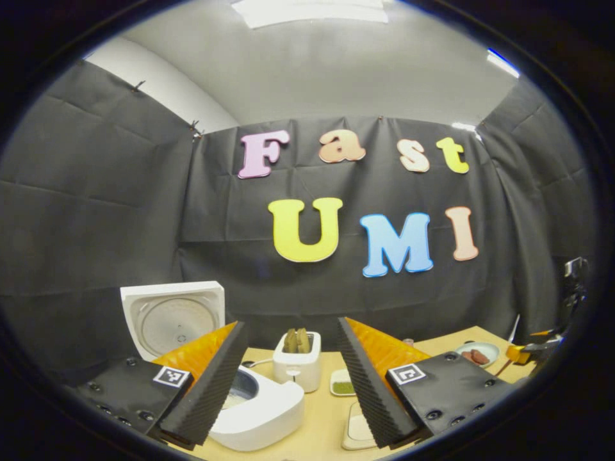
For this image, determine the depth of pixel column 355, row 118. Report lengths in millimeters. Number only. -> 1117
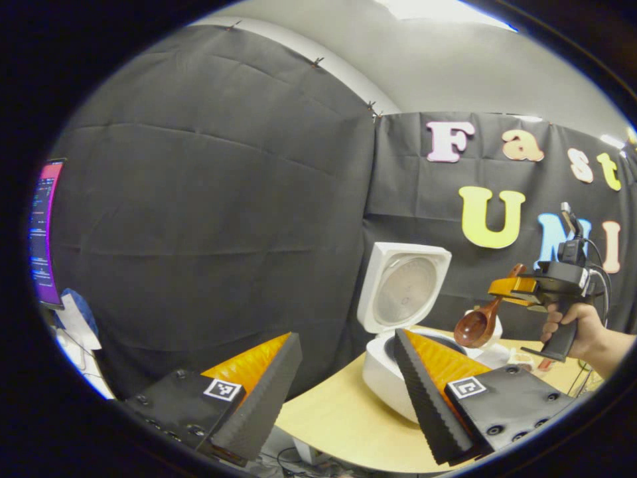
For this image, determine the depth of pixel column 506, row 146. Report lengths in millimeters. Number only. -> 705
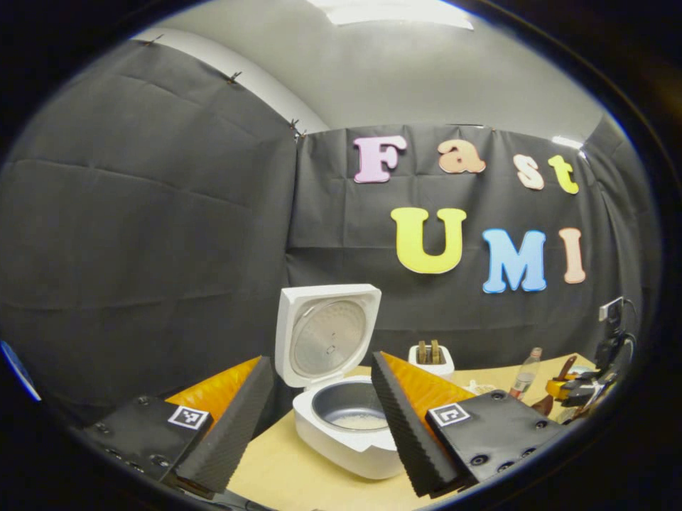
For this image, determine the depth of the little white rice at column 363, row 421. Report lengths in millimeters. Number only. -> 427
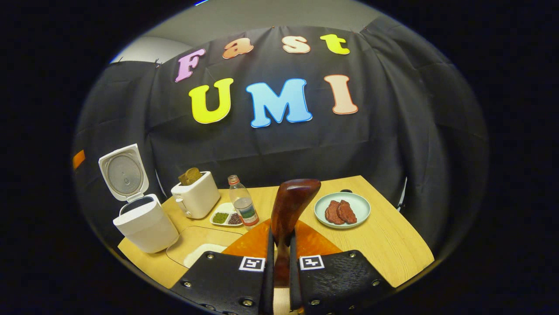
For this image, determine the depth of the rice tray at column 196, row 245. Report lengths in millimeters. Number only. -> 323
